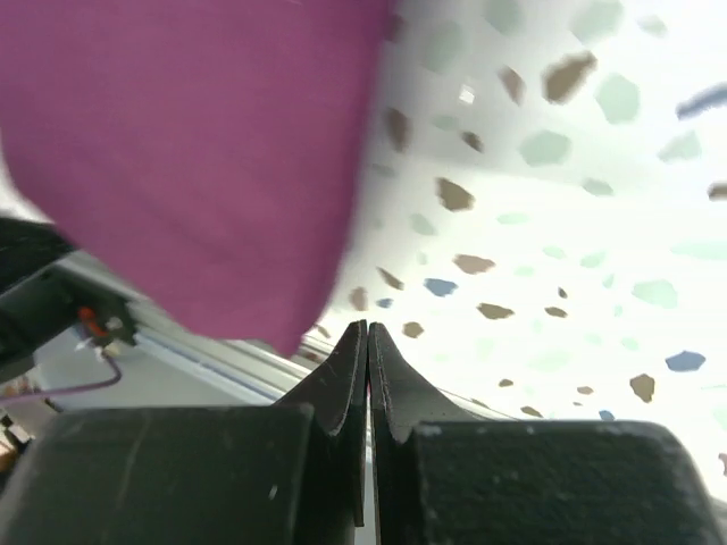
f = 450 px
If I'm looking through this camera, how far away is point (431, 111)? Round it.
~20 centimeters
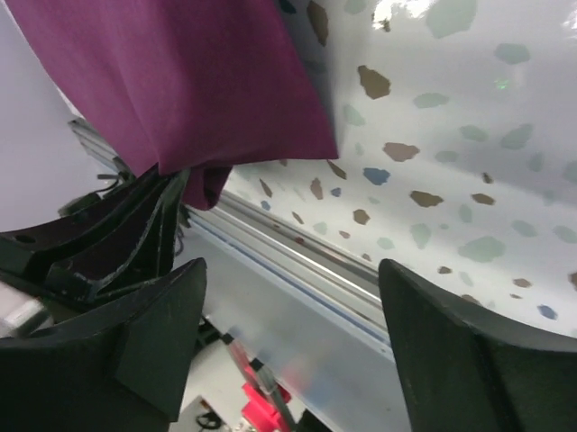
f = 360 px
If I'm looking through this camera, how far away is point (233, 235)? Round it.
~44 centimeters
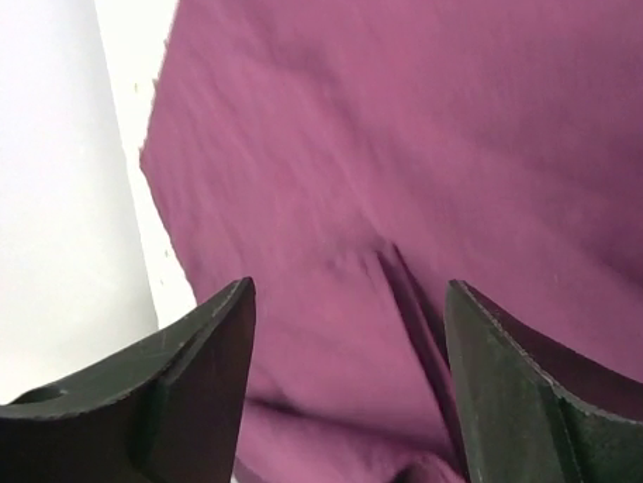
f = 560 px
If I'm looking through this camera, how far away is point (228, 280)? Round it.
~43 centimeters
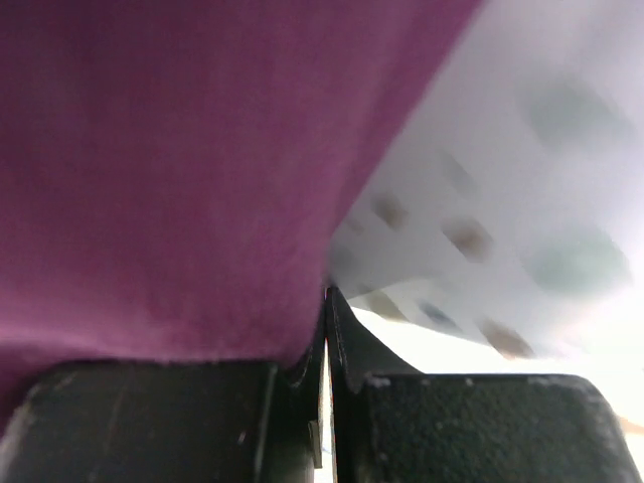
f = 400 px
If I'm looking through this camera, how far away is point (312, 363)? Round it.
~8 centimeters
